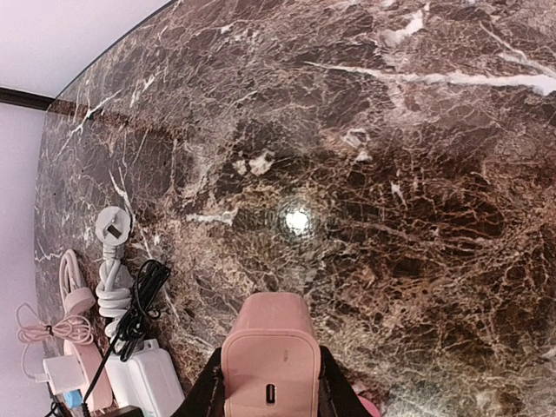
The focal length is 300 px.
> the depth at the pink charger at x=270, y=347 (inches)? A rough figure will do. Leave out the unit.
3
> What distance separates the point at x=257, y=323 from the camera (inches)? A rough figure will do. Leave out the unit.
3
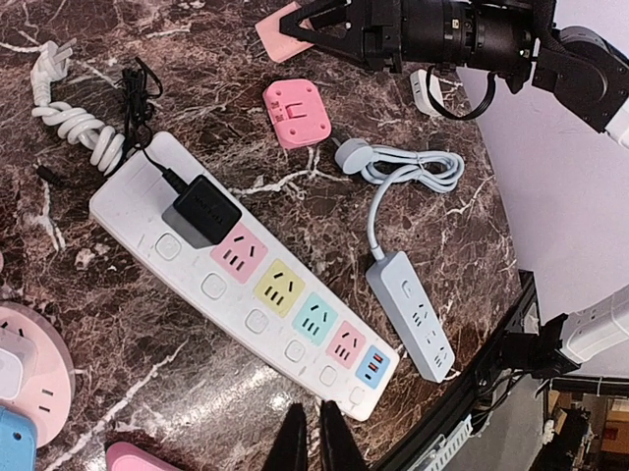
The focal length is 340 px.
> the depth at the point at x=420, y=413 (inches)? A rough figure will do. Leave out the unit.
15
> What distance separates the black plug at x=200, y=209 from the camera (inches)? A rough figure will do. Leave out the unit.
7
